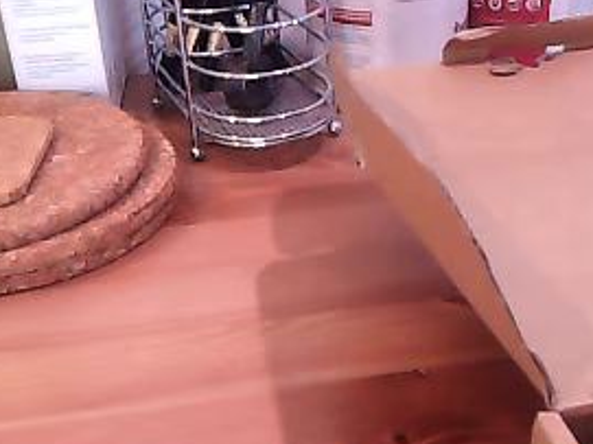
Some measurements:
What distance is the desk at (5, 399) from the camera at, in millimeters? 344 millimeters.
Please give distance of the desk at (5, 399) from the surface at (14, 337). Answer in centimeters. 4.3 centimeters.
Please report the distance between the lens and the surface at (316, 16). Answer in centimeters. 59.5 centimeters.
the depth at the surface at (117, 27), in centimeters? 62.9 centimeters.
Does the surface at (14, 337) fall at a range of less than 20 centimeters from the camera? No.
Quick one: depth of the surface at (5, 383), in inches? 13.8 inches.
